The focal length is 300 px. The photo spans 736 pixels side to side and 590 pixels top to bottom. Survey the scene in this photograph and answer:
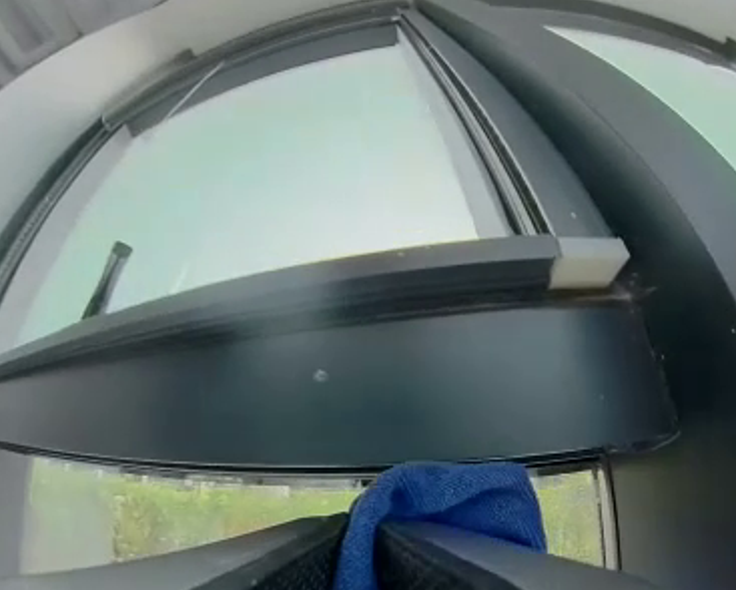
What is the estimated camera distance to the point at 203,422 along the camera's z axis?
122mm

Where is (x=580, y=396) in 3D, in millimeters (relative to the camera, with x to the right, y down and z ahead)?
(83, 35, 98)

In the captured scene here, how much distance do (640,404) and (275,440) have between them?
15.1 centimetres

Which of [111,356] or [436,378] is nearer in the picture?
[436,378]

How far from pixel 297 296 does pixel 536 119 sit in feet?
0.647

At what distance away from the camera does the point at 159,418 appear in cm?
12.9

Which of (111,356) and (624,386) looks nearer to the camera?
(624,386)

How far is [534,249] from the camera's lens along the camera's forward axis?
12.0 centimetres

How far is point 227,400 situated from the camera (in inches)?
4.98

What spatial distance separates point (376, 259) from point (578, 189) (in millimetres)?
115

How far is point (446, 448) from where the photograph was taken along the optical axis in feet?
0.321

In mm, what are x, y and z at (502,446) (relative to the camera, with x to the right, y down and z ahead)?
(50, 53, 94)

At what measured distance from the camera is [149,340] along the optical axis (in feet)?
0.514

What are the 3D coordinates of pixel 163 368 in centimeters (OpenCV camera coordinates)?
(-11.5, 3.6, 14.6)

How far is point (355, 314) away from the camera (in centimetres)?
13.1

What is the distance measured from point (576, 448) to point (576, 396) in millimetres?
20

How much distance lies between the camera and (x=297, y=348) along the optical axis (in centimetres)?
13.4

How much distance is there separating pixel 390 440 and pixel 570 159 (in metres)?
0.181

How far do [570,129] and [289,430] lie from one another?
8.87 inches

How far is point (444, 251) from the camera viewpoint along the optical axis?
127mm
